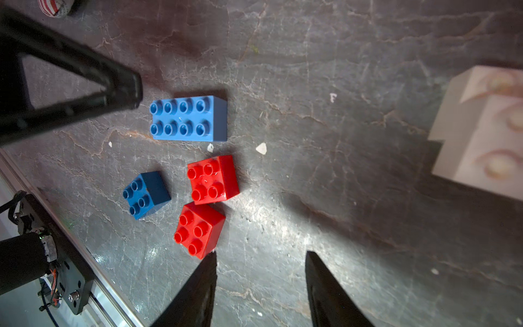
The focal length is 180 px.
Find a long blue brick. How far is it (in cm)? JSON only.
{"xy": [188, 119], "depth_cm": 14.4}
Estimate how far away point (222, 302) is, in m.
0.167
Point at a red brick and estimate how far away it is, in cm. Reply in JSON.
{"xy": [200, 229], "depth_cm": 14.1}
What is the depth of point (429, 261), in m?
0.107
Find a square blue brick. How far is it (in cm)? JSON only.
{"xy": [146, 195], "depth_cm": 17.0}
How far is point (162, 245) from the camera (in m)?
0.193
